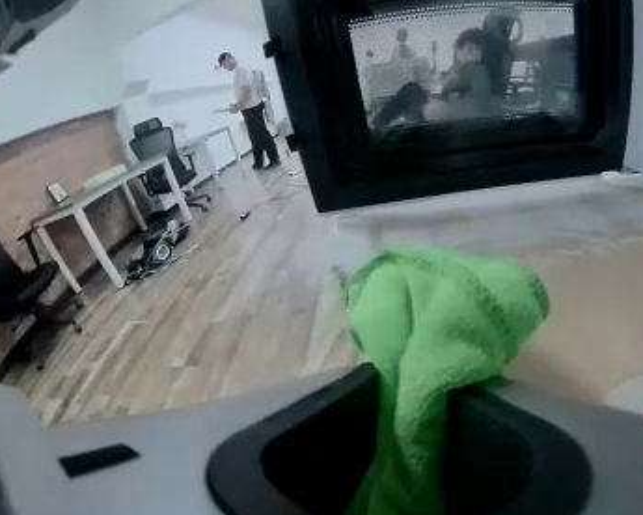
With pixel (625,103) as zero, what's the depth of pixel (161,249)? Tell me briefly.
by 2.18 m

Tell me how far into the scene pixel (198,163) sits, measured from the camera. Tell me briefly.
Estimated at 3.93 m.

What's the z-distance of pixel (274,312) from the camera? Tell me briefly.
About 1.44 m.

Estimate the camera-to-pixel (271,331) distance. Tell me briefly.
1.33 m from the camera.

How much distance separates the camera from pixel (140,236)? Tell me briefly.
Roughly 3.00 m from the viewpoint.

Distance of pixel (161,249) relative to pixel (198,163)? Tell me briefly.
I'd say 2.09 m.

